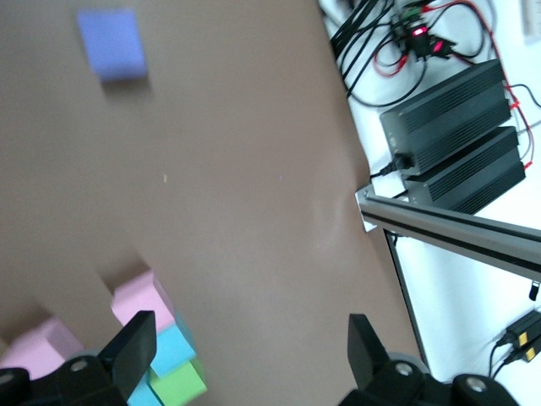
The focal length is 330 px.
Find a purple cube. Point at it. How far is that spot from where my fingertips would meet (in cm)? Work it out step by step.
Where the fingertips would meet: at (252, 330), depth: about 16.4 cm
Purple cube: at (112, 41), depth: about 37.0 cm
Ahead = object depth - fingertip depth = 37.0 - 16.4 = 20.6 cm
Right of the fingertips: about -17.3 cm
Down from the fingertips: about -25.0 cm
Straight-line distance = sqrt(ahead^2 + right^2 + down^2) = sqrt(20.6^2 + (-17.3)^2 + (-25.0)^2) = 36.7 cm
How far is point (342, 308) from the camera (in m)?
0.617
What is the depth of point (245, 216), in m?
0.522
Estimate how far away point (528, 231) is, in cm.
32.0
